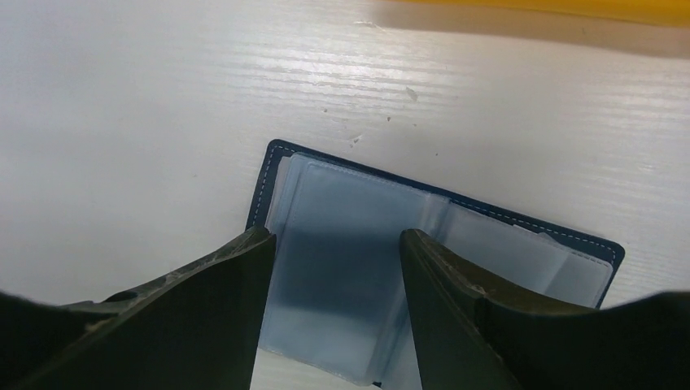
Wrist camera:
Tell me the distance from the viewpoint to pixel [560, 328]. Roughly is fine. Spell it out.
Five centimetres
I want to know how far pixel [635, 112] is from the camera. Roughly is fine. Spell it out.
Fourteen centimetres
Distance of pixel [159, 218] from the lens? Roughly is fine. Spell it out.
Eighteen centimetres
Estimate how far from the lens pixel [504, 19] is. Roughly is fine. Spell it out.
Fourteen centimetres
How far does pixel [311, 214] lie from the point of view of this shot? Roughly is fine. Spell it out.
Seventeen centimetres
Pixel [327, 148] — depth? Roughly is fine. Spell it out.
Sixteen centimetres
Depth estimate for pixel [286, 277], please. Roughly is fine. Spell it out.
Seventeen centimetres
